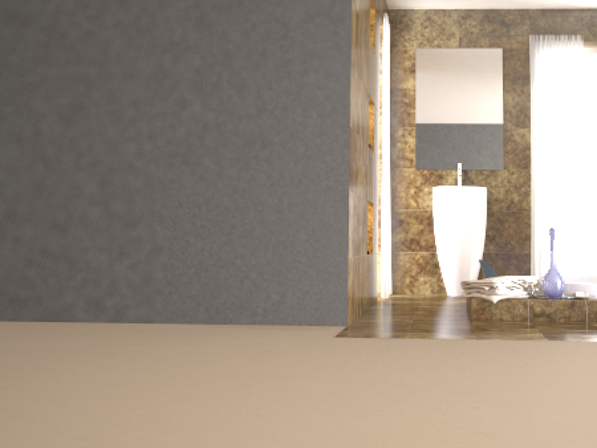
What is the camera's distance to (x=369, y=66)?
777 centimetres

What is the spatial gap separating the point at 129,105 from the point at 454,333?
219 cm

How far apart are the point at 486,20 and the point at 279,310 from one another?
4.64 metres

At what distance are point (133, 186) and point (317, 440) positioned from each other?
12.8ft

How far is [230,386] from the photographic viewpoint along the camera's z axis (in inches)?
147

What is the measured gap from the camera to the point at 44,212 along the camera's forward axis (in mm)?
6524

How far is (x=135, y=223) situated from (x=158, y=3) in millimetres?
1234

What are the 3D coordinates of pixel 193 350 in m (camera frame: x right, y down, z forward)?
(-0.43, 0.50, 4.91)

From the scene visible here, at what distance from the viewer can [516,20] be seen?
392 inches

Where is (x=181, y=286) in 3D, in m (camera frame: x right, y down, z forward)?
(-0.63, 0.32, 6.42)

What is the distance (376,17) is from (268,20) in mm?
2215

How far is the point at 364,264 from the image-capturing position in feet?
24.5

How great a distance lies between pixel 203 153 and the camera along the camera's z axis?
642cm

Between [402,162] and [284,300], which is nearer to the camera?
[284,300]

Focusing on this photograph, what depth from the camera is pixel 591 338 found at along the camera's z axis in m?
5.57

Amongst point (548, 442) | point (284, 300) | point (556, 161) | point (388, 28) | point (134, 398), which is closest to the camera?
point (548, 442)

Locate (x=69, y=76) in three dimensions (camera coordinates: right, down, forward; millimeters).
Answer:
(-1290, -840, 6520)

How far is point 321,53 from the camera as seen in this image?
20.8ft

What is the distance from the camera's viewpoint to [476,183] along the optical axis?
394 inches

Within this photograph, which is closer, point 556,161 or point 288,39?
point 288,39

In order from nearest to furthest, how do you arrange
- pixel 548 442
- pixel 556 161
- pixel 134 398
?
pixel 548 442 → pixel 134 398 → pixel 556 161

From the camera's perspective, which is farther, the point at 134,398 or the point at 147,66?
the point at 147,66

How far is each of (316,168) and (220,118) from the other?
60 centimetres
